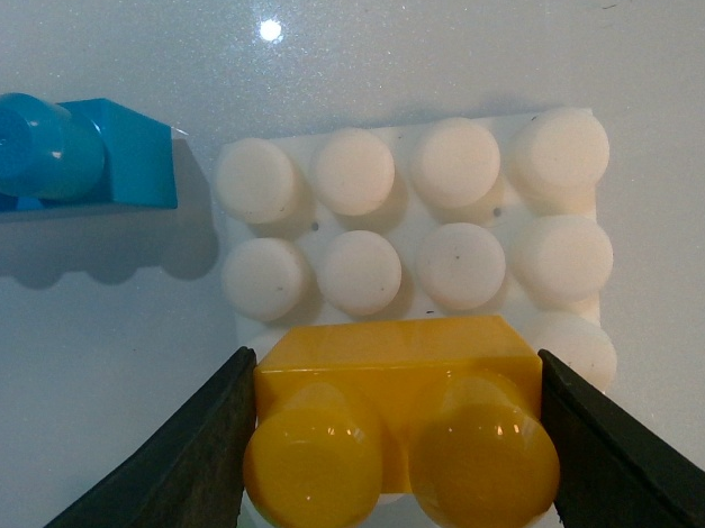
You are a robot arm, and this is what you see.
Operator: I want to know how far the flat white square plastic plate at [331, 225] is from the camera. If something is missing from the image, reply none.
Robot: 0.144 metres.
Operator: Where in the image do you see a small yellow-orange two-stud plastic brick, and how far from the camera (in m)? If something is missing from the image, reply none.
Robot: [399, 428], 0.090 metres
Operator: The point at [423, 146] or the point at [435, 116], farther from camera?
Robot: The point at [435, 116].
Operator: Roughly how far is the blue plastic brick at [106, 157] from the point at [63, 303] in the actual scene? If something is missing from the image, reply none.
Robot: 0.082 metres.
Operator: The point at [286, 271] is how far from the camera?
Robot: 0.138 metres.
